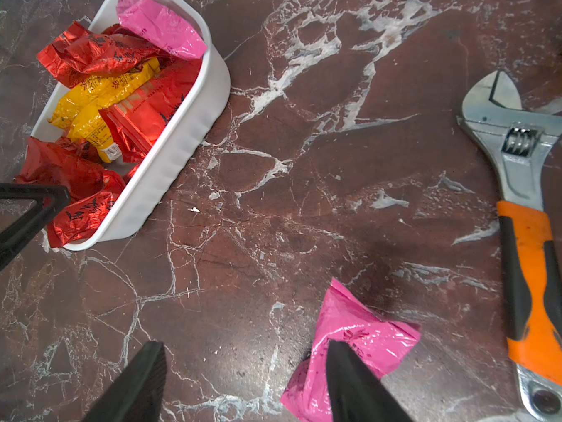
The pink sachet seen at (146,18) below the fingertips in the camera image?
Nope.

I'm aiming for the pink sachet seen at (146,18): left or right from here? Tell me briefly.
Left, judging by the image.

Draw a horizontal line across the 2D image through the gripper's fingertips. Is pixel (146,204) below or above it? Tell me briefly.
In the 2D image, pixel (146,204) is above the gripper's fingertips.

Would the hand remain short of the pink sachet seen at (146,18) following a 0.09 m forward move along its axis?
Yep

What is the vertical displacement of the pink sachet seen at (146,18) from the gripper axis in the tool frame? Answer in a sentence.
Jog 0.104 m up.

